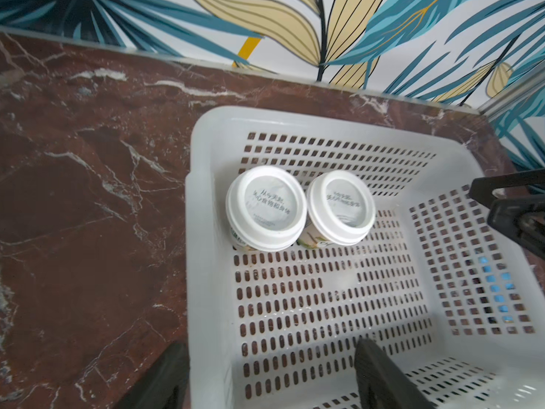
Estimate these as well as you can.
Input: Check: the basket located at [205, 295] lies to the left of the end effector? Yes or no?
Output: yes
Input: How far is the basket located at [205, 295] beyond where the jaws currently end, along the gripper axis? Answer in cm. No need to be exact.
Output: 5 cm
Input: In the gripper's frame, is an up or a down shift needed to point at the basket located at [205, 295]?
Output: down
